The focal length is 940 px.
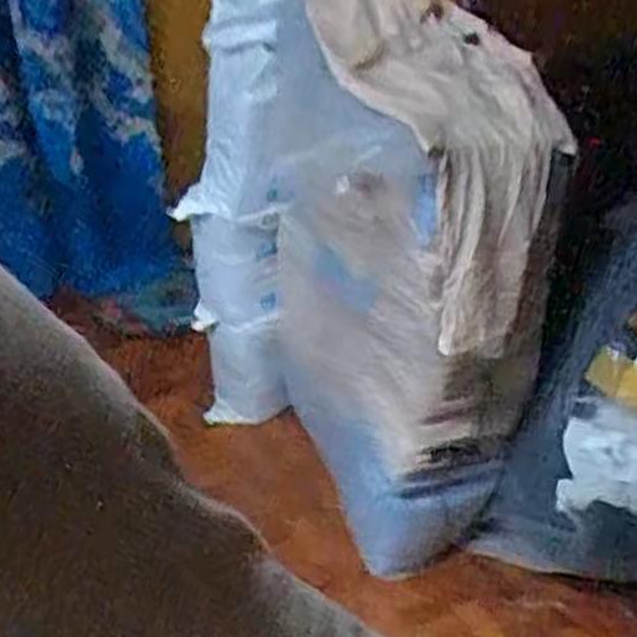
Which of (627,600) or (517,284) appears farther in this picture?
(627,600)

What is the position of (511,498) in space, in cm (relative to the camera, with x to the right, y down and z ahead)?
(35.5, 33.2, 169.9)

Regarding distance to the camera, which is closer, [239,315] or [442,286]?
[442,286]

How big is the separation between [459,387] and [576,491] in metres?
0.32

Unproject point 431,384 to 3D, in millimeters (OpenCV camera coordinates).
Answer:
(188, 109, 1552)

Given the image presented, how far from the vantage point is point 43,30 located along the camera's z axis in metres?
2.11

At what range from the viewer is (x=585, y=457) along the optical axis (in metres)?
1.61

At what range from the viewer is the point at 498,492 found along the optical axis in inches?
66.97

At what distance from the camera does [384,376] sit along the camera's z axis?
1.68 metres

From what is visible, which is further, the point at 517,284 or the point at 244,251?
the point at 244,251

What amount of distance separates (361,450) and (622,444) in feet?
1.66

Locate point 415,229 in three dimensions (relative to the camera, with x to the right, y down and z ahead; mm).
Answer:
(143, -131, 1386)

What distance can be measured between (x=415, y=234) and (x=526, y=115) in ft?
0.78

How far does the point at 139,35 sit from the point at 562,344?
4.293ft

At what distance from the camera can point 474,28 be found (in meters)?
1.42

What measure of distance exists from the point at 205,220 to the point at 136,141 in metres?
0.43

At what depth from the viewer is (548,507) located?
5.510ft

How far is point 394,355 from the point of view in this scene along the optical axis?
5.268 feet

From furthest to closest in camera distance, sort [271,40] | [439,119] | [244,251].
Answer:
1. [244,251]
2. [271,40]
3. [439,119]

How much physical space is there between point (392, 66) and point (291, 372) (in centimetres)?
72.8

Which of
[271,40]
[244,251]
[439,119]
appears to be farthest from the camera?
[244,251]

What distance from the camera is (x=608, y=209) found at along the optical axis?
153.1 cm

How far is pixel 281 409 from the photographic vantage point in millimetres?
2080
